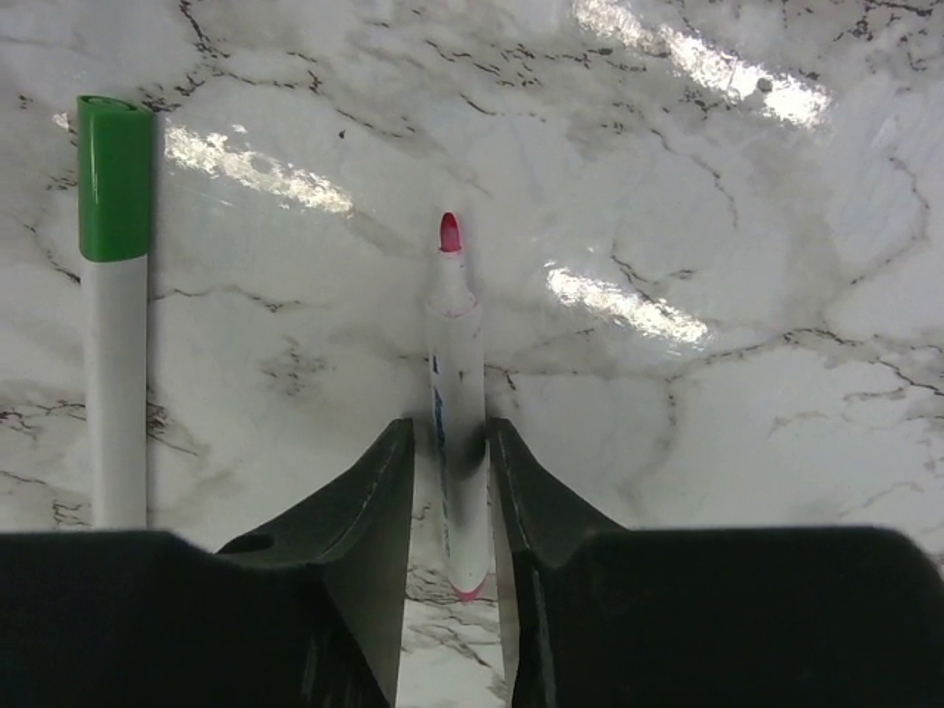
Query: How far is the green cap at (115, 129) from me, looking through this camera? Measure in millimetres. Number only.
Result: 109
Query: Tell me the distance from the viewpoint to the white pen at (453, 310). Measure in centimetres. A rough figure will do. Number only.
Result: 13
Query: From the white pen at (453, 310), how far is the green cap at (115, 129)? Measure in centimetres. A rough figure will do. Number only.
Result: 7
